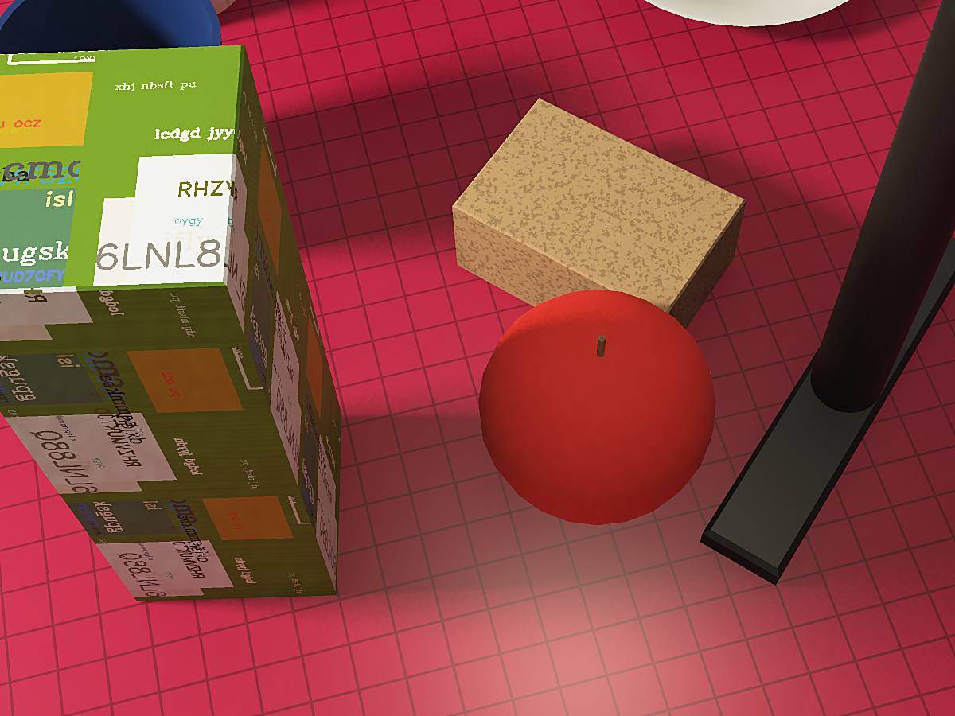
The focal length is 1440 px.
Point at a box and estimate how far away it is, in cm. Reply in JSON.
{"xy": [594, 218], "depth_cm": 53.1}
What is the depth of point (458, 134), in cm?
60.4
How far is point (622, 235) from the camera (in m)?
0.526
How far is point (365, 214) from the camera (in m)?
0.586
